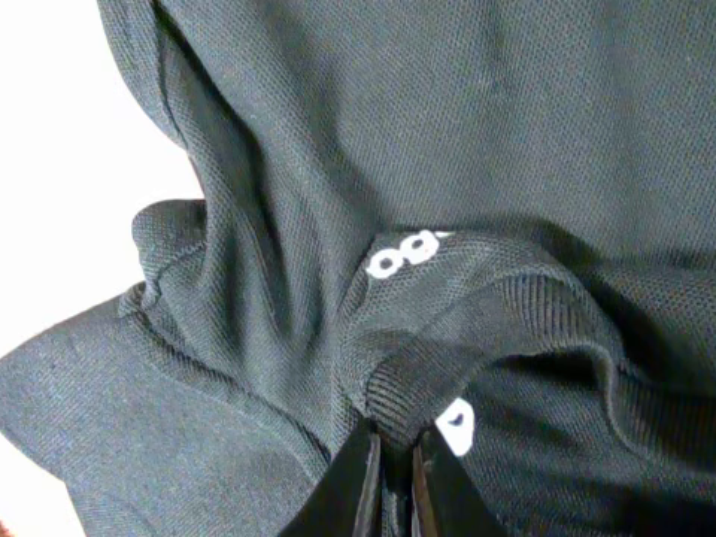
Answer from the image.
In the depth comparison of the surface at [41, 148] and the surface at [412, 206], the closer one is the surface at [412, 206].
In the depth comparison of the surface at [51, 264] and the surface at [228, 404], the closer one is the surface at [228, 404].
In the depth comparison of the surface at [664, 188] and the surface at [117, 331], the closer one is the surface at [664, 188].
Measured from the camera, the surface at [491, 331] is four inches away.
